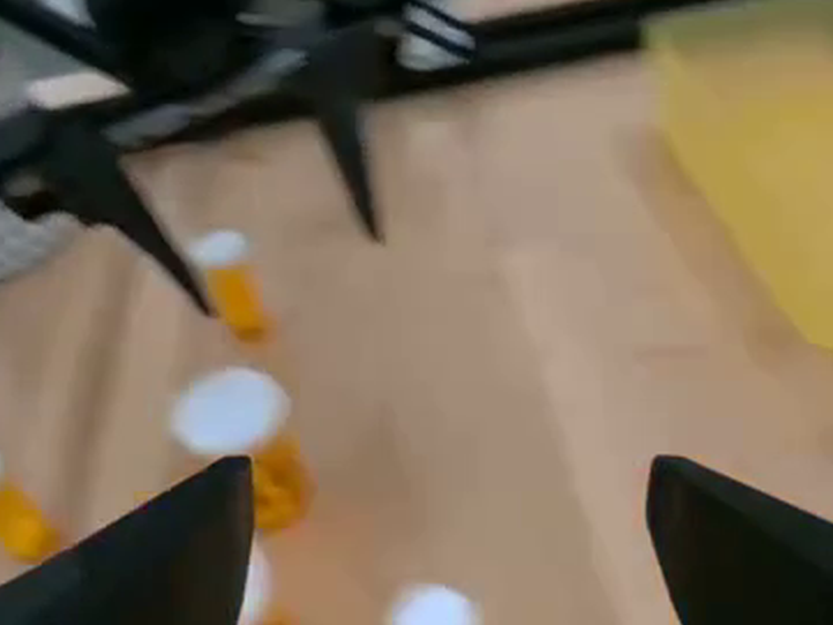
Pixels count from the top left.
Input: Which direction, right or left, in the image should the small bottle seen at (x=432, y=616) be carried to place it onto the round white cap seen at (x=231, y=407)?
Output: left
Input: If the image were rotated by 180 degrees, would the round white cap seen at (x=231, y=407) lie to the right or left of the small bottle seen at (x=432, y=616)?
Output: right
